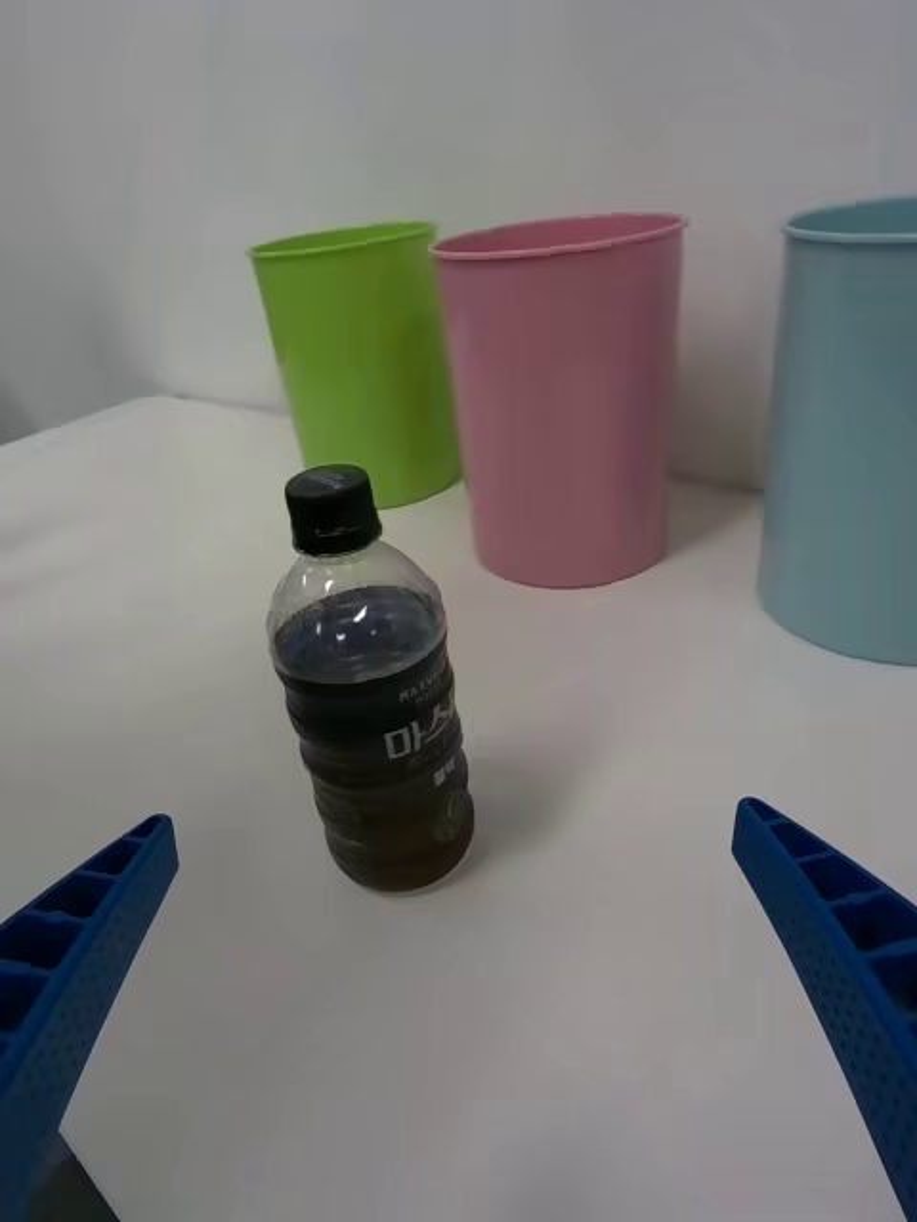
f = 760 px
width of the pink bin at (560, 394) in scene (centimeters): 13.8
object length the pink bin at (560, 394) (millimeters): 264
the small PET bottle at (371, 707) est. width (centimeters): 6.4
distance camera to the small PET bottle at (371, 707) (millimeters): 270
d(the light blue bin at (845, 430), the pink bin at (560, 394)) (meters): 0.158
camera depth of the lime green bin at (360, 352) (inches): 23.7
